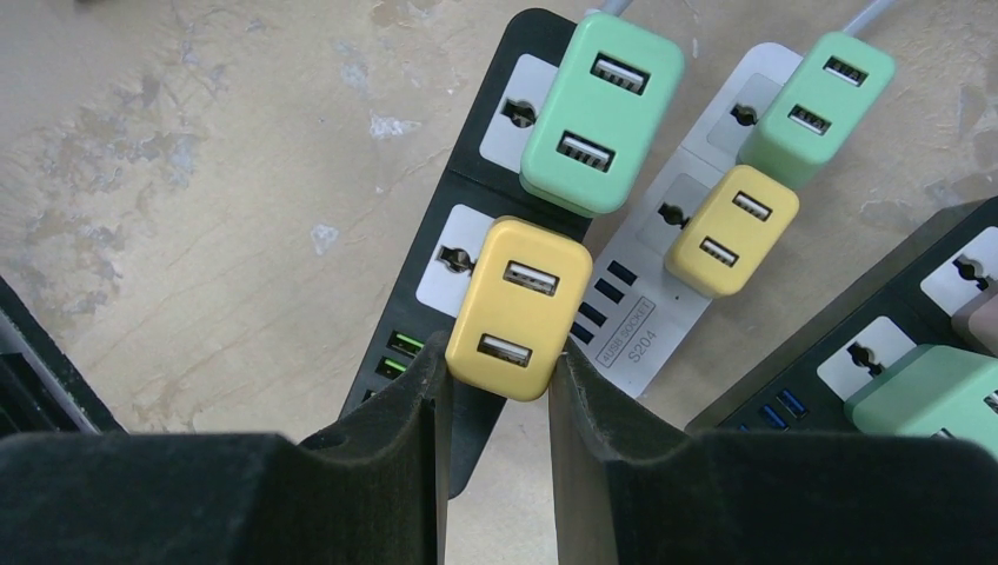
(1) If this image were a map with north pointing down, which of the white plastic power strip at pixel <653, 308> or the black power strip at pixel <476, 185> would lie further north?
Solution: the white plastic power strip
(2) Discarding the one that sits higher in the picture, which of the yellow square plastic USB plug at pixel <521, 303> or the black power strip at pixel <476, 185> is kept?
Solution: the yellow square plastic USB plug
